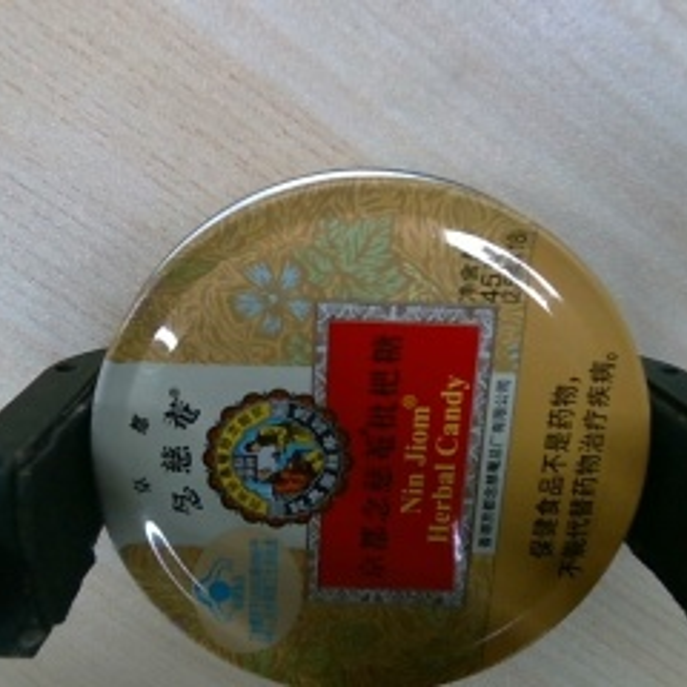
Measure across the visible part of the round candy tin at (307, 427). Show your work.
Real size ≈ 6.1 cm
Opposite edges: (93, 427), (645, 427)
Size in the image = 645 - 93 = 552 px
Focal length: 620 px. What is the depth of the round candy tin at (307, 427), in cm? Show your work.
Depth = focal length × real size / size in the image = 620 × 6.1 / 552 = 6.9 cm
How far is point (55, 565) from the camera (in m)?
0.066
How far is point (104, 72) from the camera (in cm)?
8.8
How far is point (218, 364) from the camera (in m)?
0.065
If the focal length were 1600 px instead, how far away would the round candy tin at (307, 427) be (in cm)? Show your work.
Depth = focal length × real size / size in the image = 1600 × 6.1 / 552 = 17.7 cm
